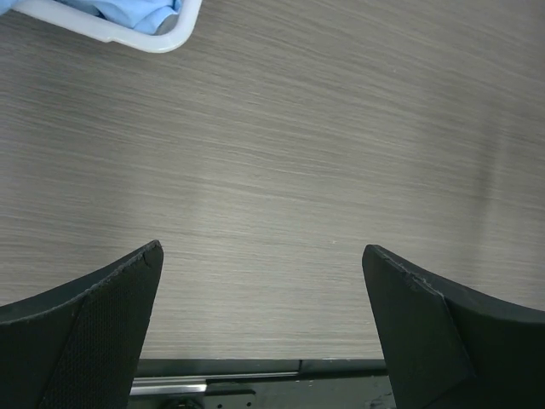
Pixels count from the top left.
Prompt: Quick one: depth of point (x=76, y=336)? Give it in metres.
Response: That's 0.080 m.

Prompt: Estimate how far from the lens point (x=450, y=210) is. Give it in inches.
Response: Estimated at 21.2 in.

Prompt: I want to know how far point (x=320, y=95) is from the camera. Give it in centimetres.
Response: Estimated at 45.0 cm.

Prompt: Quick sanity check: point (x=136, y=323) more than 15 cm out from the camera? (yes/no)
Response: no

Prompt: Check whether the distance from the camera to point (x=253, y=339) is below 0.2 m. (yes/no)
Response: no

